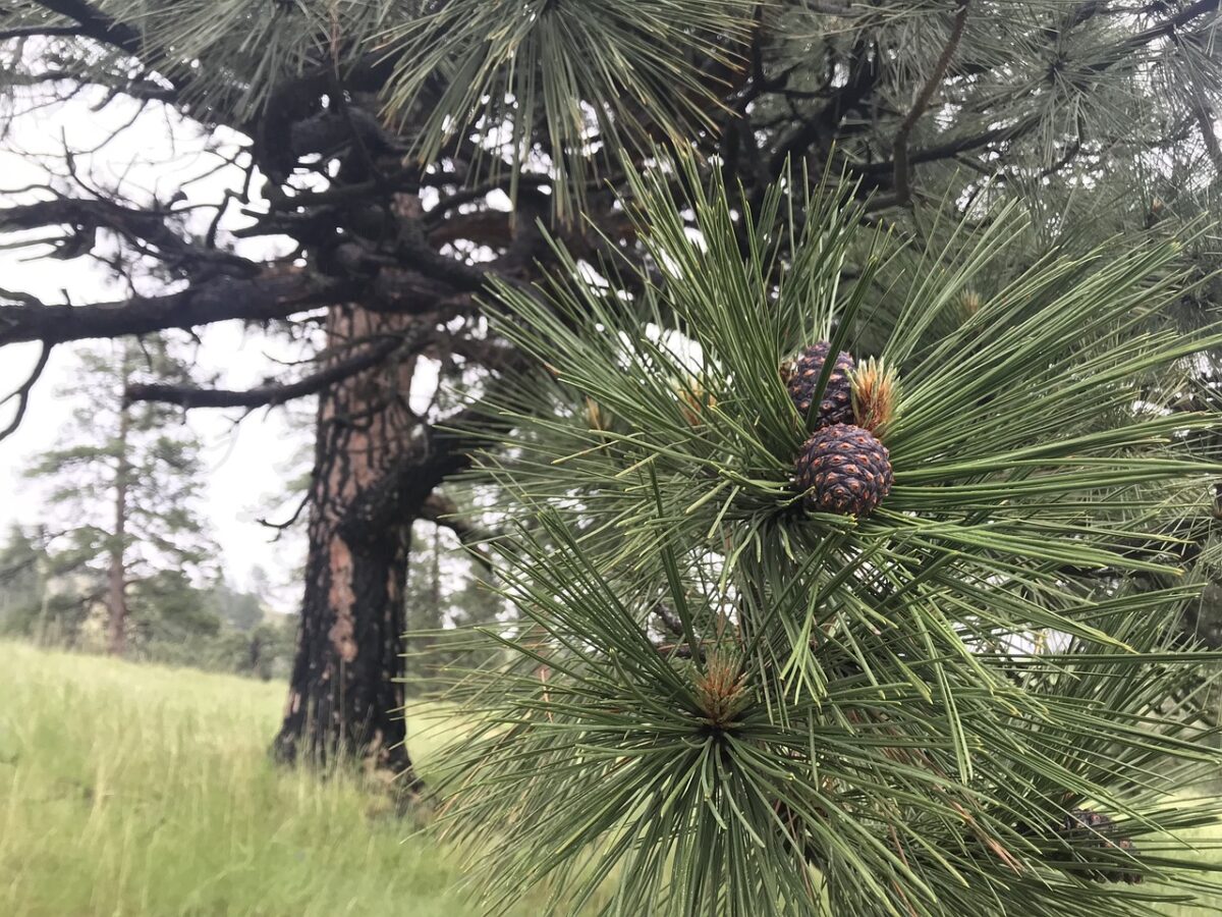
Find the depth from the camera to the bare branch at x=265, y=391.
14.7 feet
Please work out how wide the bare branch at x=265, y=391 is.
0.3 feet
